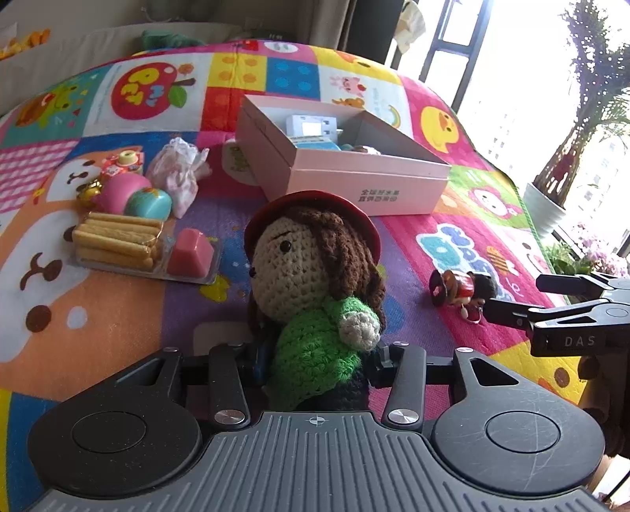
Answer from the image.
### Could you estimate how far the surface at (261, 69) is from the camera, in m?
I'd estimate 0.439 meters.

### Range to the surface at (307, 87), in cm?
The camera is 46.4 centimeters from the surface at (307, 87).

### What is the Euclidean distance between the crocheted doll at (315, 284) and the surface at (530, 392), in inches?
The distance is about 3.5 inches.

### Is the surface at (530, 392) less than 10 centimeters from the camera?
yep

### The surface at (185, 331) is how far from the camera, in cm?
Roughly 15.6 centimeters.

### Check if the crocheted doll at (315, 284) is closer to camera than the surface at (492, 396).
nope

